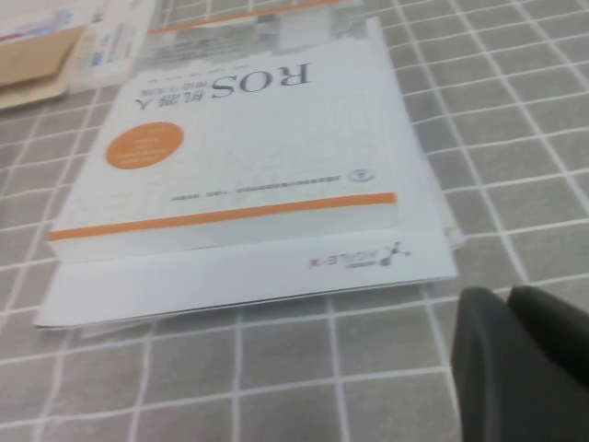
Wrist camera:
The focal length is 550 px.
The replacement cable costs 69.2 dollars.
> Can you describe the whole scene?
A thick white book with orange details lies on top of white printed paper on a grey tiled surface. Some more papers and a brown item are at the upper left. A dark object pokes in at the lower right.
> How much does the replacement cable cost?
69.2 dollars
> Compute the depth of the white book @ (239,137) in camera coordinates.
0.351 meters
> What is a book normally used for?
A book is normally used for reading and learning.
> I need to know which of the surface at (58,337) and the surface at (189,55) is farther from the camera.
The surface at (189,55)
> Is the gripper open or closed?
I can't tell, because only a dark part at the lower right edge is in view.
